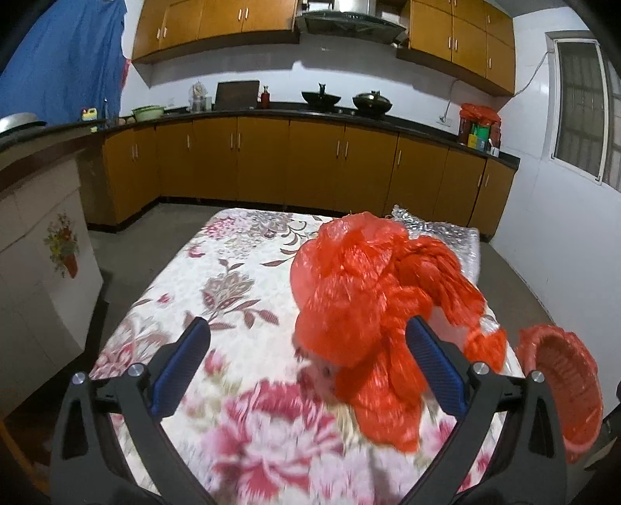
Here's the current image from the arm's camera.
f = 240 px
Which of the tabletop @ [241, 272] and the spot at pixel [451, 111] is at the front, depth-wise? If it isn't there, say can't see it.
The tabletop @ [241, 272] is closer.

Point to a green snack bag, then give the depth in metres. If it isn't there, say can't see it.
can't see it

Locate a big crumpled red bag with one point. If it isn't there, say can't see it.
[361, 295]

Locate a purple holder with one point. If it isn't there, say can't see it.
can't see it

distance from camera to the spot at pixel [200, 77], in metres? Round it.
1.7 metres from the camera.

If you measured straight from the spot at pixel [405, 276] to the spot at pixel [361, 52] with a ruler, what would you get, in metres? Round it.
Close to 2.2 metres.

